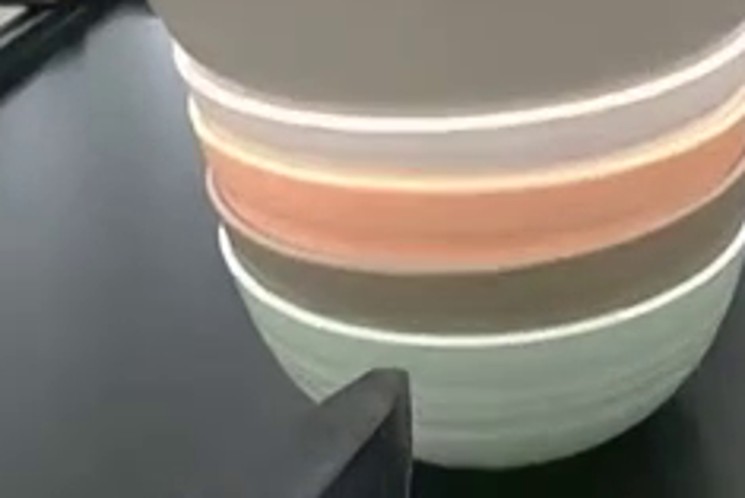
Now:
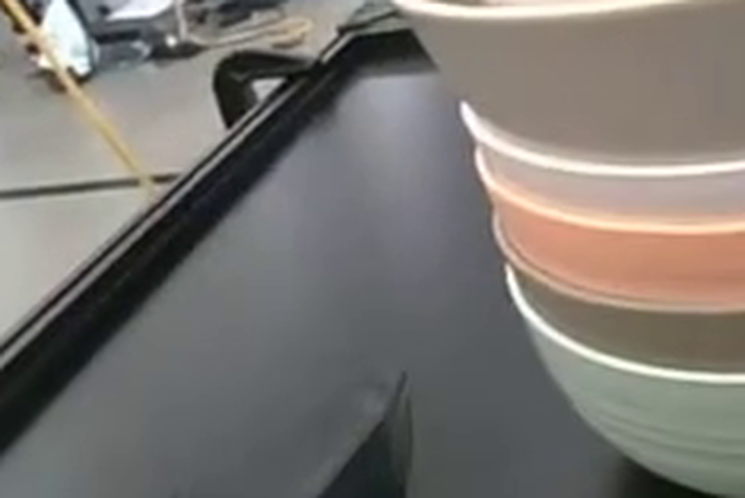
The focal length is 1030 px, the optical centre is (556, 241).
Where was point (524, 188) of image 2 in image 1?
[236, 137]
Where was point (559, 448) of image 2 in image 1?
[280, 411]
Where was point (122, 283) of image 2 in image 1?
out of view
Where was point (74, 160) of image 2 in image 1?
out of view
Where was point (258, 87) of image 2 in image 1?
out of view
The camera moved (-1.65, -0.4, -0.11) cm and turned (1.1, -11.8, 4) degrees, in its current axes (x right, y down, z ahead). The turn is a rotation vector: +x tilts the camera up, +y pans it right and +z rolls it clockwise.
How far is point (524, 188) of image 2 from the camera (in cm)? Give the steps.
In image 1: (236, 137)
Lens distortion: small
With the camera's turn undone = (236, 137) rotated by (-1.1, 11.8, -4) degrees = (452, 175)
Parallax in x = 452 − 524 = -72 px
Pixels from centre = 452 − 556 = -104 px
Depth = (focal length × move right − pixels from centre × move ahead) ÷ parallax = (1030 × (-1.65) − (-104) × (-0.11)) ÷ (-72) = (-1699.5 − 11.44) ÷ (-72) = -1710.94 ÷ (-72) = 23.8 cm
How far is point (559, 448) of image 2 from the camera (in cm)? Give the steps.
In image 1: (280, 411)
Lens distortion: small
With the camera's turn undone = (280, 411) rotated by (-1.1, 11.8, -4) degrees = (510, 437)
Parallax in x = 510 − 559 = -49 px
Pixels from centre = 510 − 556 = -46 px
Depth = (focal length × move right − pixels from centre × move ahead) ÷ parallax = (1030 × (-1.65) − (-46) × (-0.11)) ÷ (-49) = (-1699.5 − 5.06) ÷ (-49) = -1704.56 ÷ (-49) = 34.8 cm
